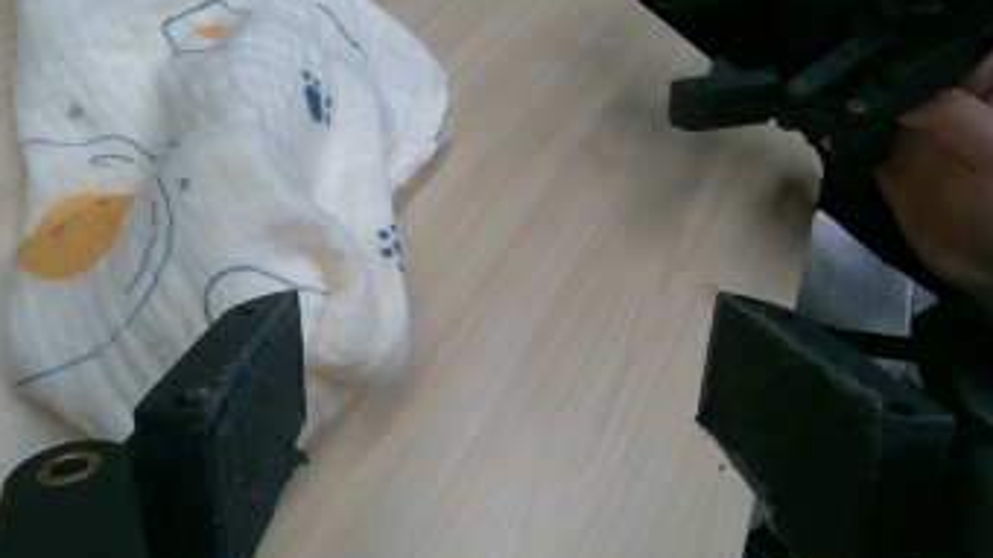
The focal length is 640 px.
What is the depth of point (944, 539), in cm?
6.6
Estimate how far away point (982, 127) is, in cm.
26.1
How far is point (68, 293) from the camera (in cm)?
16.2
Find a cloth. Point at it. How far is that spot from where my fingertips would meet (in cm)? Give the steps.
Where the fingertips would meet: at (504, 337), depth ≈ 11.4 cm
Cloth: at (211, 165), depth ≈ 15.9 cm
Ahead = object depth - fingertip depth = 15.9 - 11.4 = 4.5 cm
Right of the fingertips ≈ -6.9 cm
Down from the fingertips ≈ -4.0 cm
Distance = sqrt(ahead^2 + right^2 + down^2) = sqrt(4.5^2 + (-6.9)^2 + (-4.0)^2) = 9.2 cm
